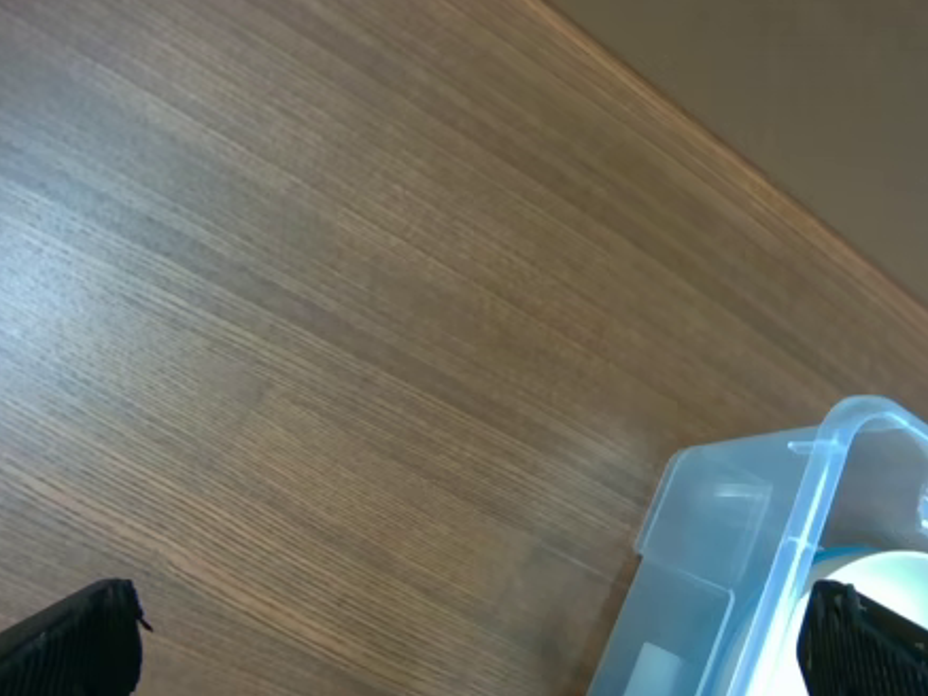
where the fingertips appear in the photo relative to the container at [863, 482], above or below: below
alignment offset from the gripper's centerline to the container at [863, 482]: right by 190mm and down by 124mm
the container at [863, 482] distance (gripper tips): 307mm
